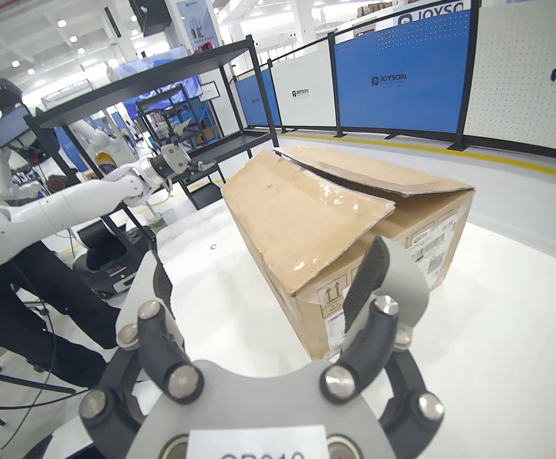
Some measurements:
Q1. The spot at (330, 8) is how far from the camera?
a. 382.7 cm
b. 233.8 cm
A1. a

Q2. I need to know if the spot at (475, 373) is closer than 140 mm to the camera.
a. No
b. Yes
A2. a

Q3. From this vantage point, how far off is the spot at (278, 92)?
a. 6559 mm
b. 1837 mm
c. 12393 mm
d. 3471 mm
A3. d

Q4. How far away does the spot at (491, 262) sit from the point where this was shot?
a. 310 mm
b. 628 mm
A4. a

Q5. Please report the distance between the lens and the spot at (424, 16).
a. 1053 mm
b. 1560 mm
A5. b

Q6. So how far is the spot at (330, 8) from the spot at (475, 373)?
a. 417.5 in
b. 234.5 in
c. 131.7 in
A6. b

